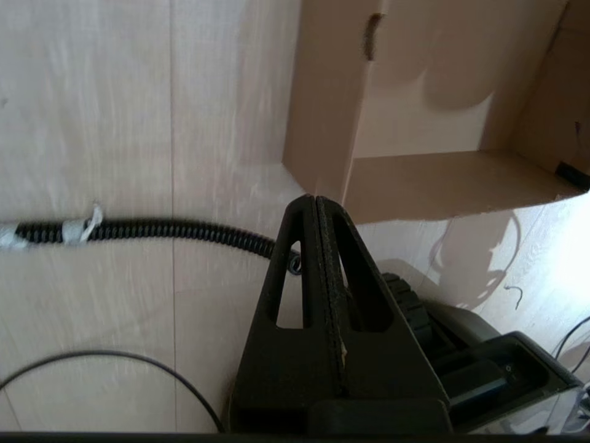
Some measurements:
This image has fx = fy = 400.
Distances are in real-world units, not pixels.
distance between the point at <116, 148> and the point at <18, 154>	8.0 cm
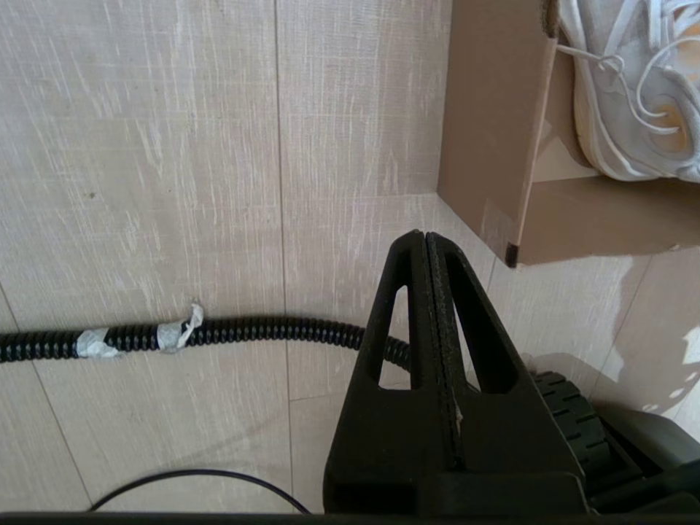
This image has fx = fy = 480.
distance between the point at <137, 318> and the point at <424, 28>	32.3 cm
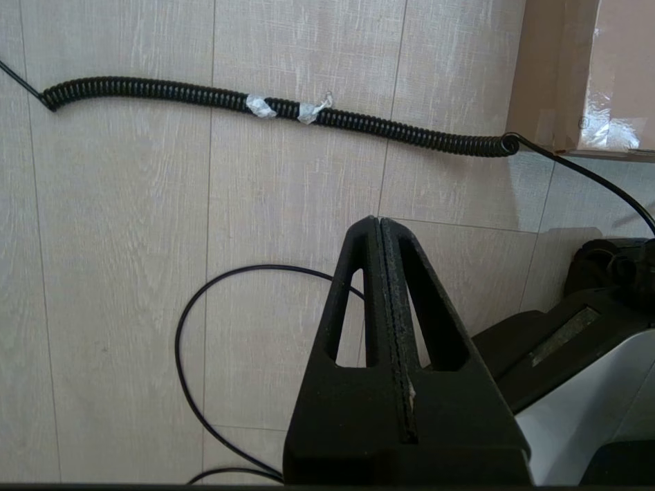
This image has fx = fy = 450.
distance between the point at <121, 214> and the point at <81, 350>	21.0 cm
